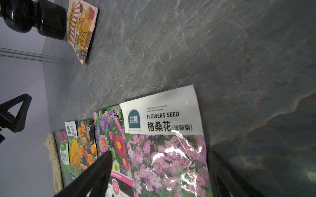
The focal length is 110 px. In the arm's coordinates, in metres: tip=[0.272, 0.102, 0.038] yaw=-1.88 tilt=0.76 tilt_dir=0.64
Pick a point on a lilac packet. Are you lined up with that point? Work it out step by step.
Lilac packet: at (167, 136)
Going straight down, the gripper lands at: (173, 147)
Gap right in the picture ≈ -0.008 m
Gap up in the picture ≈ 0.009 m
Picture right, in the arm's axes = (cos(yaw), sin(yaw)) = (cos(-1.88), sin(-1.88)) = (-0.304, -0.953)
Picture up, in the arm's axes = (-sin(yaw), cos(yaw)) = (0.953, -0.304)
Move = gap right × picture right + gap up × picture up = -0.008 × (-0.304, -0.953) + 0.009 × (0.953, -0.304) = (0.011, 0.005) m
Target = tip + move = (0.272, 0.102) + (0.011, 0.005) = (0.283, 0.107) m
Length of the move = √(0.011² + 0.005²) = 0.012 m
Lined up (within 0.02 m)? 0.012 < 0.02, so yes
